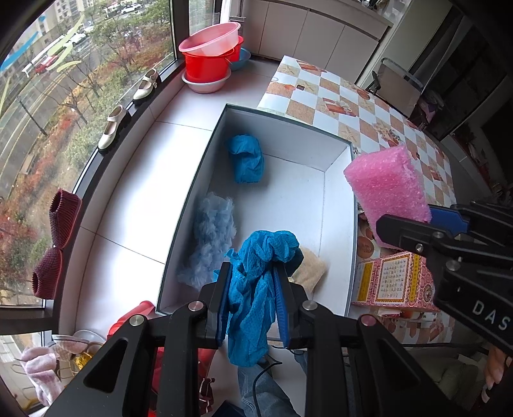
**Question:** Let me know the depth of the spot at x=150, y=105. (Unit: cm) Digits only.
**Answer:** 87.1

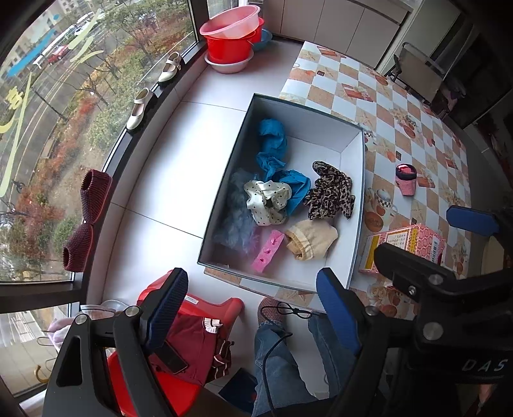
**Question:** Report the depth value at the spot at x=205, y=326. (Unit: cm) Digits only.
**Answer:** 51.5

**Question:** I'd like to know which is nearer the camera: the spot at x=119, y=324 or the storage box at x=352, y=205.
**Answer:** spot at x=119, y=324

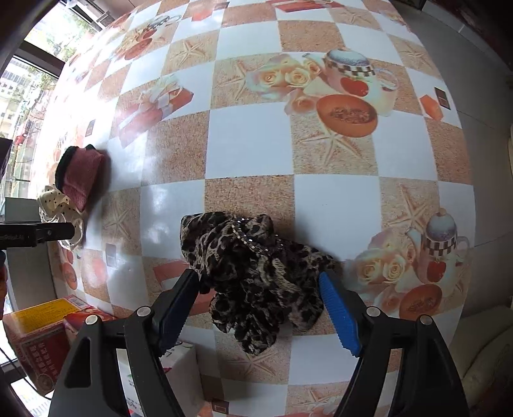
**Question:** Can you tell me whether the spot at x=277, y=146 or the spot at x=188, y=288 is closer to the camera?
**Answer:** spot at x=188, y=288

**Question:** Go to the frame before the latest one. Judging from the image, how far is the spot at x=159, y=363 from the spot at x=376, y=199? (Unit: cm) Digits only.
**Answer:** 79.6

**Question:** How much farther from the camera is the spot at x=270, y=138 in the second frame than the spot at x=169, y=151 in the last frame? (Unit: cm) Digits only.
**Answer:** 18.8

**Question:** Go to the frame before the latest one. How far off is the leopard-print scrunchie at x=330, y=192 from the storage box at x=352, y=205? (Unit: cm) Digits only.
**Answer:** 4.1

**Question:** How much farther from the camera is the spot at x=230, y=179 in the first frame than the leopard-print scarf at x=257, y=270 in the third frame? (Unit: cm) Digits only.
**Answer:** 21.2

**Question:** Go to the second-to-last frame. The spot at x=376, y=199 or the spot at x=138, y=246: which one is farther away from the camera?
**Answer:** spot at x=138, y=246

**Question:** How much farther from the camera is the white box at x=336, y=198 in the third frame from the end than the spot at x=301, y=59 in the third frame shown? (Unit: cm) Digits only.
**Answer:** 17.5

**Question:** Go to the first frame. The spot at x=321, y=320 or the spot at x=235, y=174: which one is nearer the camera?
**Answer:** spot at x=321, y=320

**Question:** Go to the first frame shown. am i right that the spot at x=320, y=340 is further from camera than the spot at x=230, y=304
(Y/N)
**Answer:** N

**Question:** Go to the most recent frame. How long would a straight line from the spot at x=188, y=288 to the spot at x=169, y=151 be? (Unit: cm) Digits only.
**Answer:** 10.0

